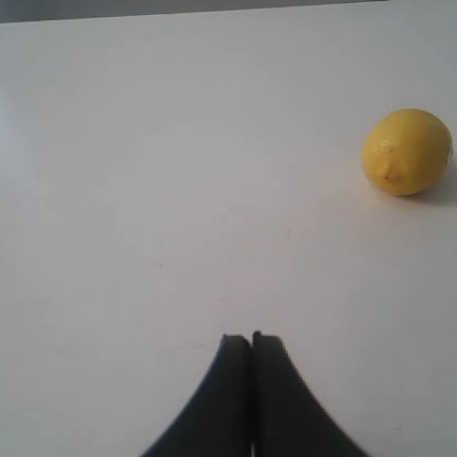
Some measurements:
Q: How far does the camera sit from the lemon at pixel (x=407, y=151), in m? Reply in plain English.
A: From the viewpoint of this photo, the lemon at pixel (x=407, y=151) is 0.337 m away.
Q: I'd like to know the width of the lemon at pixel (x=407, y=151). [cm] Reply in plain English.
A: The real width of the lemon at pixel (x=407, y=151) is roughly 5.6 cm.
